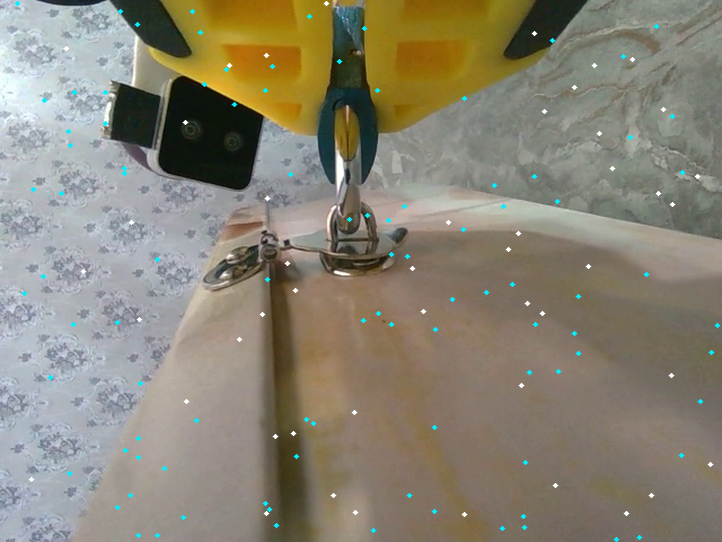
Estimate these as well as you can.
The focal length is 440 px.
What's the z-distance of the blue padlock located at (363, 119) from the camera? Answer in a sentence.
The depth of the blue padlock located at (363, 119) is 8.1 centimetres.
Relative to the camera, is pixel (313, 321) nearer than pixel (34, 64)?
yes
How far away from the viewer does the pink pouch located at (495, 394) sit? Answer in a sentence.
The distance between the camera and the pink pouch located at (495, 394) comes out to 4.9 centimetres.
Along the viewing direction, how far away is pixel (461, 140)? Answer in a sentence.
In this image, the depth of pixel (461, 140) is roughly 26.6 centimetres.
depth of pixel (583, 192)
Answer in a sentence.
From the viewpoint of this photo, pixel (583, 192) is 16.4 centimetres away.
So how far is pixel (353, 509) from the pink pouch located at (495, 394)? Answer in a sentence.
The Euclidean distance from pixel (353, 509) to the pink pouch located at (495, 394) measures 2.0 centimetres.
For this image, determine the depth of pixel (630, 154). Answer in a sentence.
The picture puts pixel (630, 154) at a depth of 14.4 centimetres.
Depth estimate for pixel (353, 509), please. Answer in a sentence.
Pixel (353, 509) sits 3.8 centimetres from the camera.
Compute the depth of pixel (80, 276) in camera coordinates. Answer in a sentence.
From the viewpoint of this photo, pixel (80, 276) is 59.1 centimetres away.
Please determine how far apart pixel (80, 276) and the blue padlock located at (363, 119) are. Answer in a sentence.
The estimated distance from the blue padlock located at (363, 119) to pixel (80, 276) is 63.2 centimetres.
